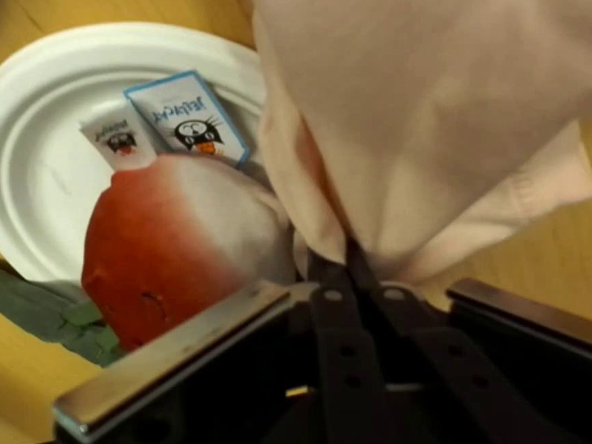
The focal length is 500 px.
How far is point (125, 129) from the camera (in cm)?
17.7
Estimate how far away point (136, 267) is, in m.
0.154
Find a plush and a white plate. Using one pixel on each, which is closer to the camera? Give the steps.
Plush: pixel (171, 244), depth ≈ 15.2 cm
White plate: pixel (15, 149), depth ≈ 19.3 cm
Depths: 15.2 < 19.3
Answer: plush
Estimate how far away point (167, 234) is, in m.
0.152
